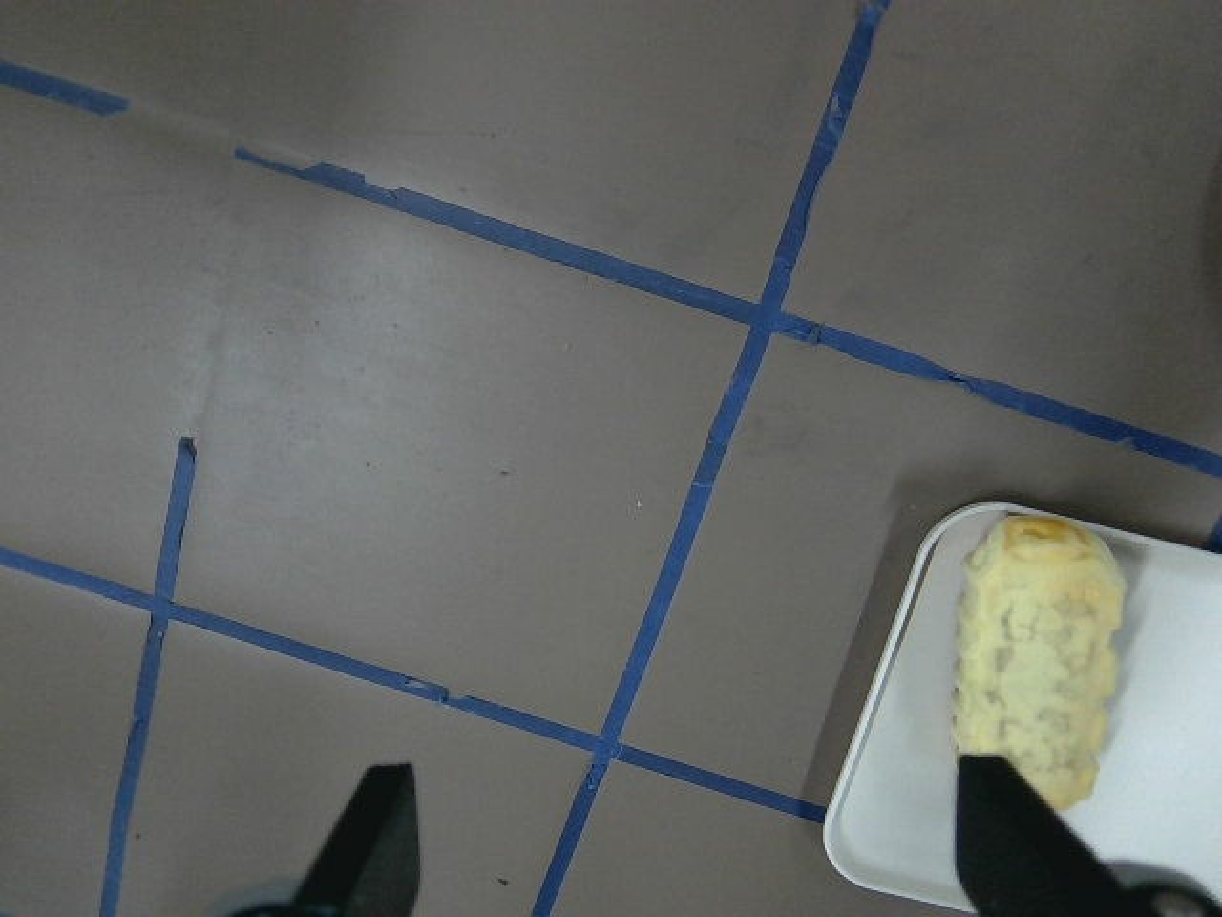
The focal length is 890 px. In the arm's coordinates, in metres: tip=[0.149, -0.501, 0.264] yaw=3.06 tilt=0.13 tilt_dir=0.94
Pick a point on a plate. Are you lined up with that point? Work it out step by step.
Plate: pixel (1152, 812)
Where the gripper would land: (679, 455)
Error right in the image ≈ 0.244 m
Error up in the image ≈ -0.193 m
Image right, in the arm's axes = (cos(yaw), sin(yaw)) = (cos(3.06), sin(3.06)) = (-0.997, 0.082)
Image up, in the arm's axes = (-sin(yaw), cos(yaw)) = (-0.082, -0.997)
Move = error right * image right + error up * image up = 0.244 * (-0.997, 0.082) + (-0.193) * (-0.082, -0.997) = (-0.227, 0.212) m
Target = tip + move = (0.149, -0.501) + (-0.227, 0.212) = (-0.078, -0.289) m
Length of the move = sqrt((-0.227)^2 + 0.212^2) = 0.311 m
Lined up (within 0.02 m)? 0.311 >= 0.02, so no
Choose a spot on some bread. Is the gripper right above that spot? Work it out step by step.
Bread: pixel (1041, 602)
Where the gripper would land: (679, 455)
Error right in the image ≈ 0.156 m
Error up in the image ≈ -0.056 m
Image right, in the arm's axes = (cos(yaw), sin(yaw)) = (cos(3.06), sin(3.06)) = (-0.997, 0.082)
Image up, in the arm's axes = (-sin(yaw), cos(yaw)) = (-0.082, -0.997)
Move = error right * image right + error up * image up = 0.156 * (-0.997, 0.082) + (-0.056) * (-0.082, -0.997) = (-0.151, 0.069) m
Target = tip + move = (0.149, -0.501) + (-0.151, 0.069) = (-0.002, -0.432) m
Length of the move = sqrt((-0.151)^2 + 0.069^2) = 0.166 m
Lined up (within 0.02 m)? 0.166 >= 0.02, so no
